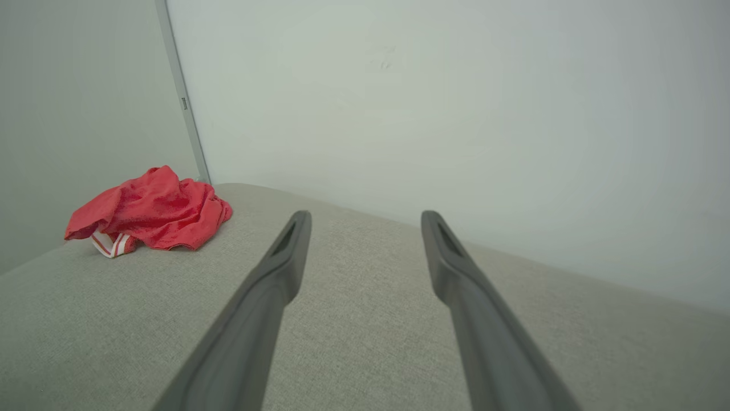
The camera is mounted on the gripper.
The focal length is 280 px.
[INFO] d_depth(pixel [269, 85], pixel [591, 16]) (centimeters): 34
[INFO] camera depth of pixel [219, 179] (centimeters): 100
[INFO] camera depth of pixel [556, 311] (centimeters): 30
